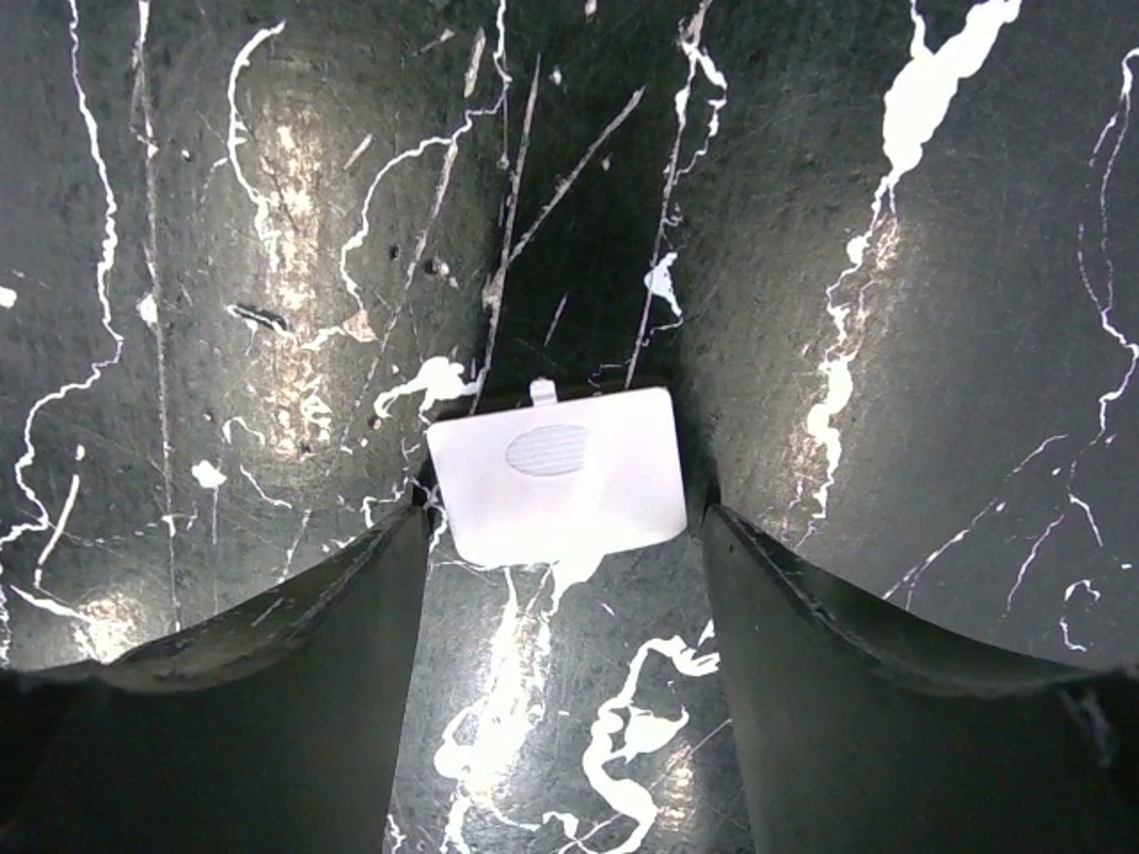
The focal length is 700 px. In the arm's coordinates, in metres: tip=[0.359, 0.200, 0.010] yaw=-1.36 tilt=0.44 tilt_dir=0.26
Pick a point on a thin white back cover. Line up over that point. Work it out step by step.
Thin white back cover: pixel (559, 467)
Where the gripper would land: (568, 525)
Error right in the picture: about -0.001 m
Error up in the picture: about 0.016 m
Picture right, in the arm's axes = (cos(yaw), sin(yaw)) = (cos(-1.36), sin(-1.36)) = (0.209, -0.978)
Picture up, in the arm's axes = (-sin(yaw), cos(yaw)) = (0.978, 0.209)
Move = error right * picture right + error up * picture up = -0.001 * (0.209, -0.978) + 0.016 * (0.978, 0.209) = (0.015, 0.004) m
Goal = tip + move = (0.359, 0.200) + (0.015, 0.004) = (0.374, 0.204) m
Distance to move = sqrt(0.015^2 + 0.004^2) = 0.016 m
Lined up before the move (within 0.02 m)? 0.016 < 0.02, so yes
